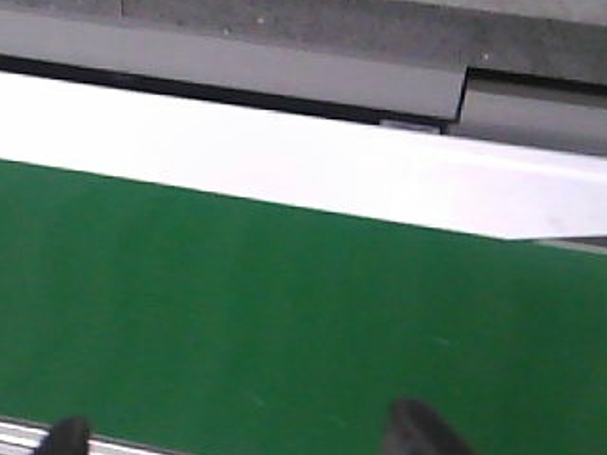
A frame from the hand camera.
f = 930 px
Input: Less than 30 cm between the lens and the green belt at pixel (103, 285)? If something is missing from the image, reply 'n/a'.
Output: No.
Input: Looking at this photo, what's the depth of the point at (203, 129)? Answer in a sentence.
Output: The depth is 60.2 cm.
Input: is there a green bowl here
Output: No.
